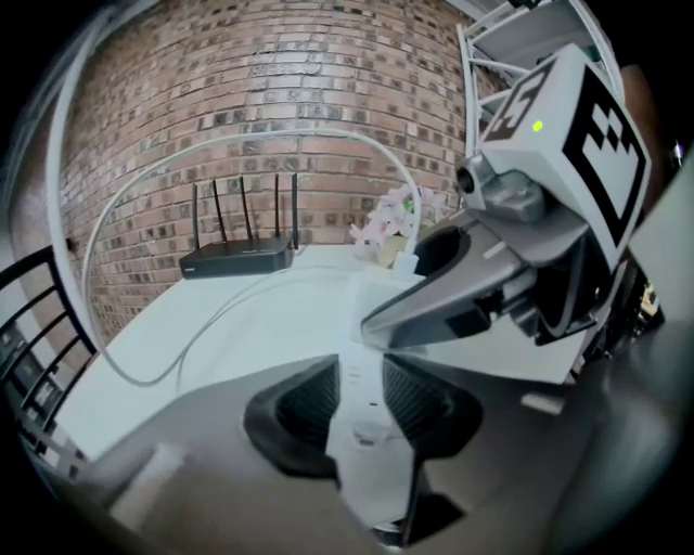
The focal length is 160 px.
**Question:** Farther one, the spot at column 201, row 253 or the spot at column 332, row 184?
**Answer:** The spot at column 332, row 184.

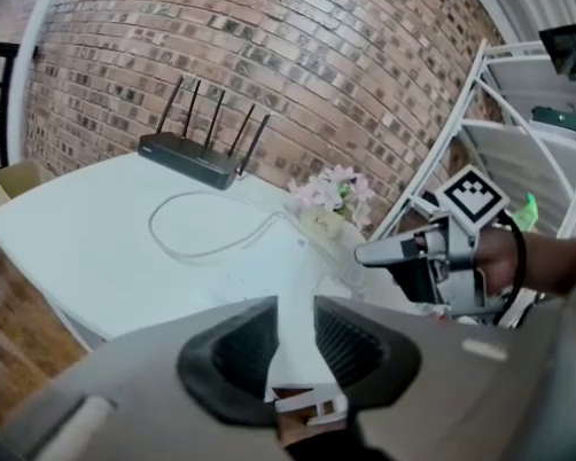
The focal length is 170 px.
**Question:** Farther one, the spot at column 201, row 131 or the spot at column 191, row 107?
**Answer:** The spot at column 201, row 131.

